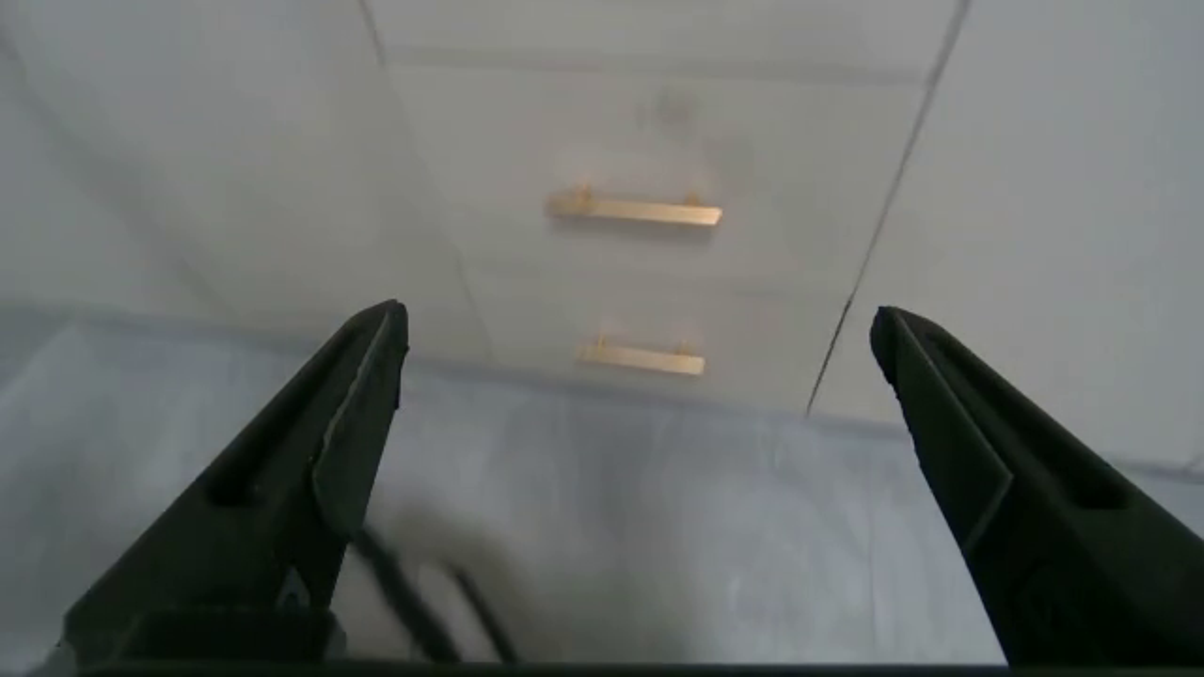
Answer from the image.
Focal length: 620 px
From the image, estimate how long the pale drawer box at (783, 149) really is. Use mm. A rough figure will do. Leave out the unit. 384
closest to cam between the pale drawer box at (783, 149) and the gold handle at (570, 205)? pale drawer box
